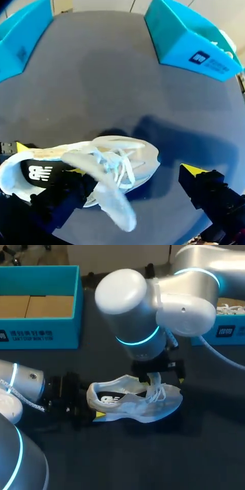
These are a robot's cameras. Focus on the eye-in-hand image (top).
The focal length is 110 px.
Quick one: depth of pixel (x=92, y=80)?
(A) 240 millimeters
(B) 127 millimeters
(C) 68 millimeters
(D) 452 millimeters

(A) 240 millimeters

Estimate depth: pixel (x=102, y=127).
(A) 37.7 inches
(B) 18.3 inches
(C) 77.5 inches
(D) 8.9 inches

(D) 8.9 inches

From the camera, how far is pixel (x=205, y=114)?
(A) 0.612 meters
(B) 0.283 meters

(B) 0.283 meters

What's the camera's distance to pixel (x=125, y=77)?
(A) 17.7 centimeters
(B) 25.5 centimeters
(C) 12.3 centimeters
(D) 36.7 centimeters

(B) 25.5 centimeters

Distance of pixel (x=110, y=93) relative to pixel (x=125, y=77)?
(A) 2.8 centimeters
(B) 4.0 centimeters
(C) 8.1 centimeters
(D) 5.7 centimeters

(D) 5.7 centimeters

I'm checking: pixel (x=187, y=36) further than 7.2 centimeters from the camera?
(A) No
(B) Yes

(B) Yes

